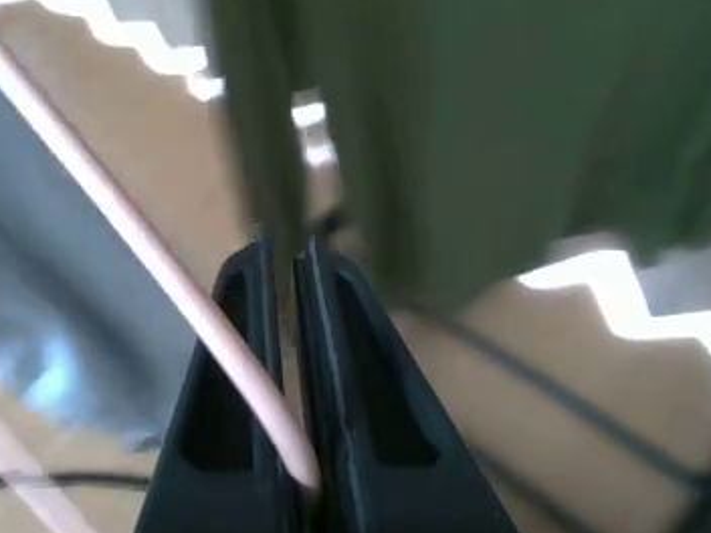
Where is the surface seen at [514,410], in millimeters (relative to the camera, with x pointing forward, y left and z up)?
(1070, -240, -225)

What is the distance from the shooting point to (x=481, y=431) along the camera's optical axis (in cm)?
105.9

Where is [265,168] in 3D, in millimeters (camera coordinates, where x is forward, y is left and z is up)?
(523, 72, 78)

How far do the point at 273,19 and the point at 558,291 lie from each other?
2.708 feet

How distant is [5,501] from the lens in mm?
1064

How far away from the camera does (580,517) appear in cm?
100.8

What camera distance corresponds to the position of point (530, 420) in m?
1.06

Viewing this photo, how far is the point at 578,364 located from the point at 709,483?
233 mm

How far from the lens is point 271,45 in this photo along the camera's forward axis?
1.463ft

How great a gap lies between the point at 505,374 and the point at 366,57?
2.421 ft

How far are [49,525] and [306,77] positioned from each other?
95.3 centimetres

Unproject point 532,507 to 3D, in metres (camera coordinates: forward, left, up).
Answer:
(1.015, -0.256, -0.358)

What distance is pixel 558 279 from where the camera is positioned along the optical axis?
115.7 cm

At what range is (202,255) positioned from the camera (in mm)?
1208

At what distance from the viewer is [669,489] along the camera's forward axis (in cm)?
102.0

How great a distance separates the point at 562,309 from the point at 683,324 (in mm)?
174

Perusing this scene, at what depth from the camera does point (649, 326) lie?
1108 mm
